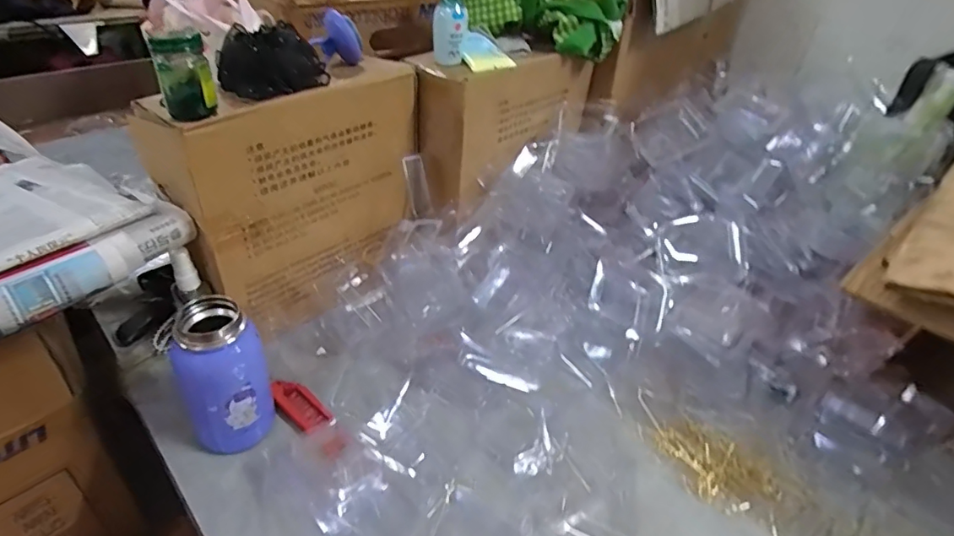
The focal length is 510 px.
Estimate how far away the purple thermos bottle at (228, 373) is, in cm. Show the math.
Opposite edges: (200, 297), (245, 451)
Physical span ~ 14.3 cm
Apparent span = sqrt((245 - 200)**2 + (451 - 297)**2) = 160 px
Depth = focal length * physical span / apparent span = 510 * 14.3 / 160 = 45.6 cm
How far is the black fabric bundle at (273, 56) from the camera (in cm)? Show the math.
Opposite edges: (216, 75), (330, 75)
Physical span ~ 11.4 cm
Apparent span = 330 - 216 = 114 px
Depth = focal length * physical span / apparent span = 510 * 11.4 / 114 = 51.0 cm
